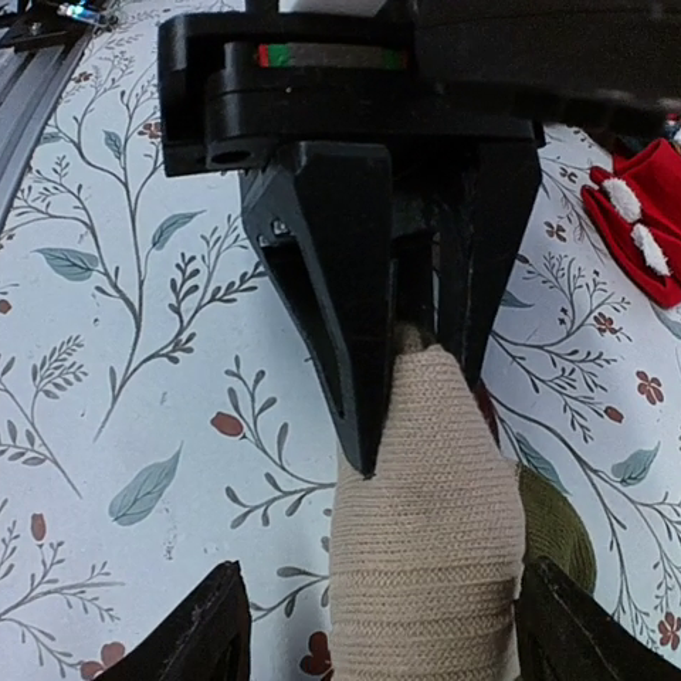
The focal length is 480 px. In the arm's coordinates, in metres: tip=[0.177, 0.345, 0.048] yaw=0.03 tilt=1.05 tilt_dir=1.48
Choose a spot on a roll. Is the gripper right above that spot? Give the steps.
Roll: at (419, 541)
Going straight down, the gripper lands at: (384, 584)
Gap right in the picture ≈ 0.005 m
Gap up in the picture ≈ 0.009 m
Picture right, in the arm's axes = (cos(yaw), sin(yaw)) = (cos(0.03), sin(0.03)) = (1.000, 0.030)
Picture up, in the arm's axes = (-sin(yaw), cos(yaw)) = (-0.030, 1.000)
Move = gap right × picture right + gap up × picture up = 0.005 × (1.000, 0.030) + 0.009 × (-0.030, 1.000) = (0.005, 0.009) m
New position = tip + move = (0.177, 0.345) + (0.005, 0.009) = (0.182, 0.354) m
Length of the move = √(0.005² + 0.009²) = 0.010 m
Lined up (within 0.02 m)? 0.010 < 0.02, so yes
